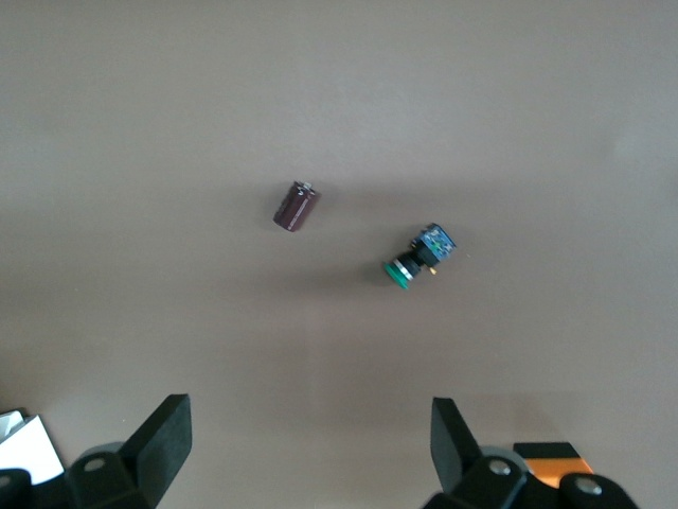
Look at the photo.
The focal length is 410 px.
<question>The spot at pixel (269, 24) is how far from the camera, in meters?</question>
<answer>0.430m</answer>
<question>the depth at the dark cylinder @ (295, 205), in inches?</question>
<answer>17.8in</answer>
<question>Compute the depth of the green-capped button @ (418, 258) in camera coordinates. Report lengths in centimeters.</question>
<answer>46.8cm</answer>
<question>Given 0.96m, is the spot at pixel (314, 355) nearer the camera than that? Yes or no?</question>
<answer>Yes</answer>
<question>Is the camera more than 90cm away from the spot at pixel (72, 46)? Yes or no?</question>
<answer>No</answer>
